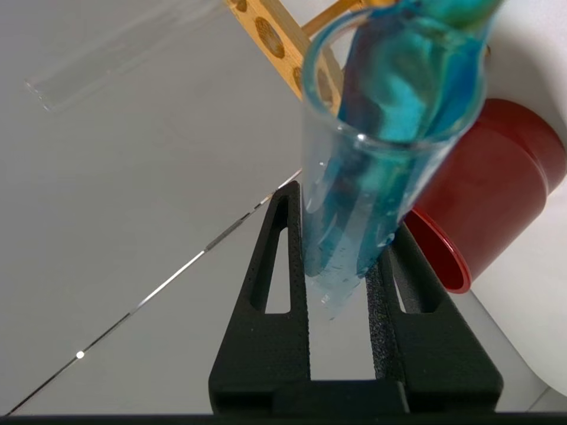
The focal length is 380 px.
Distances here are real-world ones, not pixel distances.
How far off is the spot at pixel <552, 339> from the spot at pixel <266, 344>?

41.0 centimetres

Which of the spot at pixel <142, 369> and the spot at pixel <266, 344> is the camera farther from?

the spot at pixel <142, 369>

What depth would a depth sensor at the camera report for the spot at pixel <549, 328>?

35.6 centimetres

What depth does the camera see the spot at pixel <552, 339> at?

36.6 centimetres

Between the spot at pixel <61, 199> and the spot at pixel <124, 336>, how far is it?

14.7 centimetres

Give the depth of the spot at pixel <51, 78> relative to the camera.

36.1 centimetres

